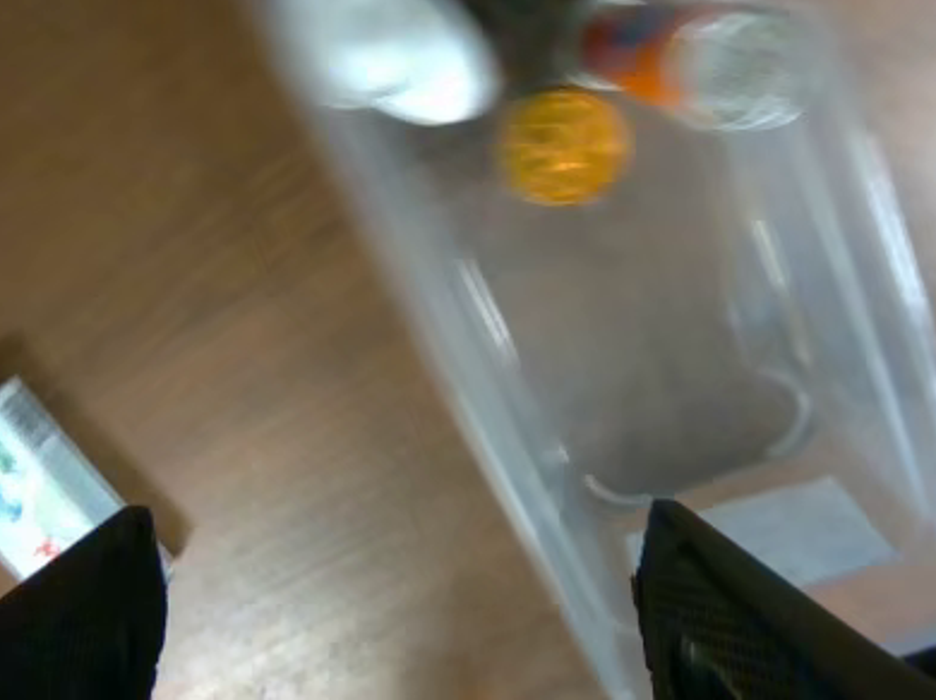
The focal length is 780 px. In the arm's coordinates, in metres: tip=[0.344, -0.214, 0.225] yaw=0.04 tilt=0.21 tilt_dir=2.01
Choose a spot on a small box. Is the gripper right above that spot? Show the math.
Small box: at (10, 473)
Where the gripper would land: (453, 203)
Gap right in the image: about -0.192 m
Gap up in the image: about -0.122 m
Image right, in the arm's axes = (cos(yaw), sin(yaw)) = (cos(0.04), sin(0.04)) = (0.999, 0.040)
Image up, in the arm's axes = (-sin(yaw), cos(yaw)) = (-0.040, 0.999)
Move = gap right * image right + gap up * image up = -0.192 * (0.999, 0.040) + (-0.122) * (-0.040, 0.999) = (-0.187, -0.130) m
Target = tip + move = (0.344, -0.214) + (-0.187, -0.130) = (0.157, -0.344) m
Distance to move = sqrt((-0.187)^2 + (-0.130)^2) = 0.228 m
Lined up (within 0.02 m)? 0.228 >= 0.02, so no
